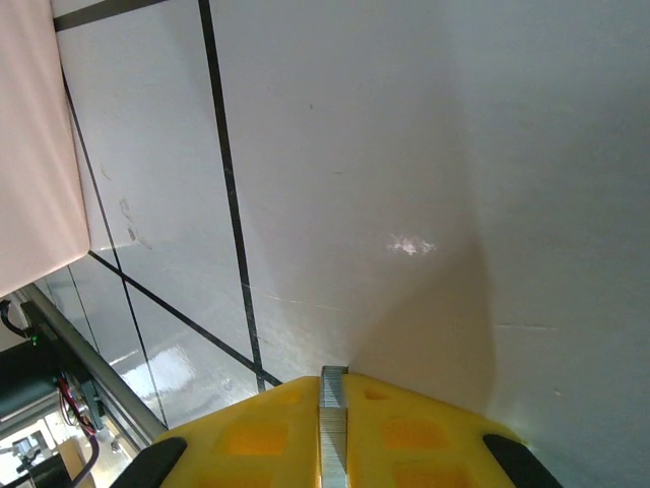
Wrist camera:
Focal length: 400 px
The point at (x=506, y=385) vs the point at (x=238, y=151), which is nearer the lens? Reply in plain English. The point at (x=506, y=385), I think.
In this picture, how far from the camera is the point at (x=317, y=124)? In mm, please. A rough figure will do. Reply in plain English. It's 72 millimetres away.
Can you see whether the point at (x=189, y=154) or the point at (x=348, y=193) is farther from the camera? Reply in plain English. Probably the point at (x=189, y=154).
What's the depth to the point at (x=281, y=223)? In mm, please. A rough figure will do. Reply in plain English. Roughly 89 millimetres.
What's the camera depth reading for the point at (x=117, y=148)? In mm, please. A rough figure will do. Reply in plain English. Roughly 137 millimetres.
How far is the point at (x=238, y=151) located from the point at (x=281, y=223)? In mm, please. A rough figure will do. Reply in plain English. Just about 19 millimetres.
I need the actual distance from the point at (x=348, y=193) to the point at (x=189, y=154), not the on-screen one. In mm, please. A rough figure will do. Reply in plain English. The distance is about 54 millimetres.
